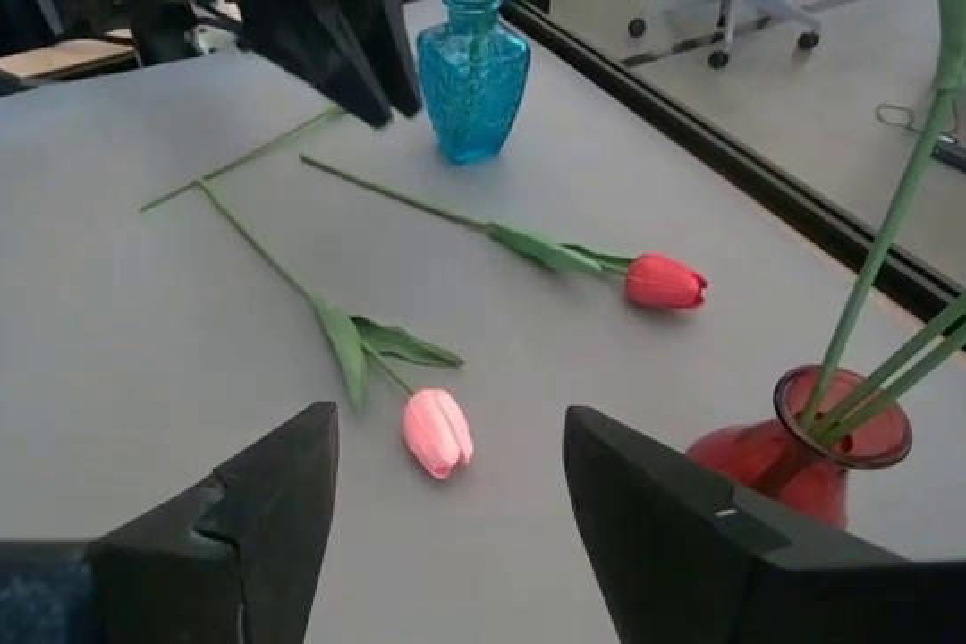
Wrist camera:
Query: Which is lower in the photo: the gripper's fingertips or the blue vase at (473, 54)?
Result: The gripper's fingertips
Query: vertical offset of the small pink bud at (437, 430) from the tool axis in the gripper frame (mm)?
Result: 97 down
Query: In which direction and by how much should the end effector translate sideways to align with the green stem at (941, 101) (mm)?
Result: 157 right
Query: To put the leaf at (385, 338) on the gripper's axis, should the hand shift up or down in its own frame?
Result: down
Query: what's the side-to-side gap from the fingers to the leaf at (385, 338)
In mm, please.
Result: 21 left
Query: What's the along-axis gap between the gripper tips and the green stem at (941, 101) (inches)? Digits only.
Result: 3.8
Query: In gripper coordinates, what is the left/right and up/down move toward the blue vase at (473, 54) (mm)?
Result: 39 right, 92 up
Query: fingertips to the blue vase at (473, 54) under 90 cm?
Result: Yes
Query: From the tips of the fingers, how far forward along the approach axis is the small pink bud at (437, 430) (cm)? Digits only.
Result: 16.1
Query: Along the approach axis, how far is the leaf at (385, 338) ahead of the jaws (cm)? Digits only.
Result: 23.6
